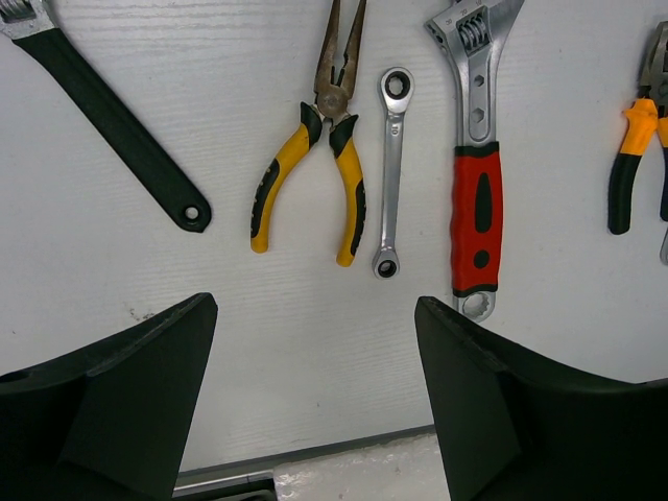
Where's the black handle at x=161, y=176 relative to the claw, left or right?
Left, no doubt.

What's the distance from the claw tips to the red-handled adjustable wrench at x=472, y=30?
roughly 0.195m

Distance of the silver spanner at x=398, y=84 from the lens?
Close to 0.252m.

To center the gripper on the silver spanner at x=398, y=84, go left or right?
The answer is right.

